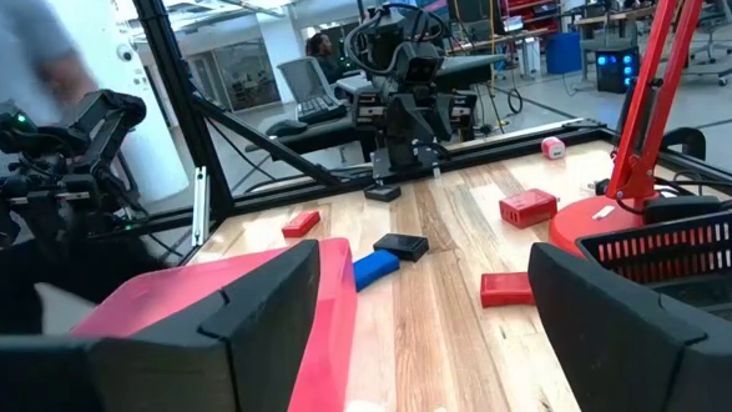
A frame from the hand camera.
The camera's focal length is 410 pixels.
Q: Which vertical edge of the picture, left or right, is furthest from the red block at pixel (528, 207)?
A: left
Q: Where would you grab the basket at pixel (707, 260), its right or left side, to pull it out toward the nearest side edge of the image?
A: right
Q: If my eyes are on the blue block at pixel (378, 264) and I'm where the camera is, should I glance right or left to spot the red block at pixel (528, 207)?
A: right
Q: Turning the picture 90 degrees clockwise into portrait, which half would hold the basket at pixel (707, 260), the top or bottom?
A: bottom
